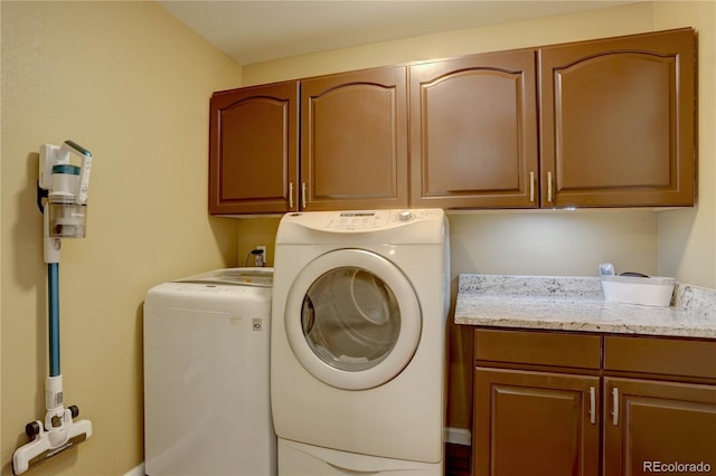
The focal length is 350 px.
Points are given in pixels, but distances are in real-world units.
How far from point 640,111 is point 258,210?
74.8 inches

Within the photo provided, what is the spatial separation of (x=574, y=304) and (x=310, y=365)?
126 centimetres

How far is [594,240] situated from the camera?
6.15ft

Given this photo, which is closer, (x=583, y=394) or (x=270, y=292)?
(x=583, y=394)

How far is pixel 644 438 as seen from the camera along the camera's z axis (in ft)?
4.05

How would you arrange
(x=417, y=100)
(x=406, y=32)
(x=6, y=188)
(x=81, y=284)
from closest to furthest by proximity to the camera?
(x=6, y=188)
(x=81, y=284)
(x=417, y=100)
(x=406, y=32)

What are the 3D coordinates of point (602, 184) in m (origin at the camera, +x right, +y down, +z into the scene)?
(1.09, -0.24, 1.55)

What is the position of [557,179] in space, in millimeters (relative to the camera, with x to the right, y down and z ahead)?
(916, -269, 1602)

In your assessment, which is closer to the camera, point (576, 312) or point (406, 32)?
point (576, 312)

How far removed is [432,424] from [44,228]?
5.24 feet

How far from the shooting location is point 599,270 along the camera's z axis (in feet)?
6.06

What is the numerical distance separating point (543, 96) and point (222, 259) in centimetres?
202

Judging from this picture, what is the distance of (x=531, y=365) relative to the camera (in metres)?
1.35

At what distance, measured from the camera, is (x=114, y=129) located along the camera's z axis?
5.07ft

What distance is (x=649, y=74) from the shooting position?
1.50 metres

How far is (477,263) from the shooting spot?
204cm

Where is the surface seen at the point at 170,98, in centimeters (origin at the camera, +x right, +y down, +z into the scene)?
(-99, -74, 185)

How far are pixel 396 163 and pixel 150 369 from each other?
1.53 metres

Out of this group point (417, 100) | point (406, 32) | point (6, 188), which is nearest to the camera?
point (6, 188)

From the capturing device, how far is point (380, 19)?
6.36 feet

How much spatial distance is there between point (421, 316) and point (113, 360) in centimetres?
136

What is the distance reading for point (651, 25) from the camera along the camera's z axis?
70.8 inches
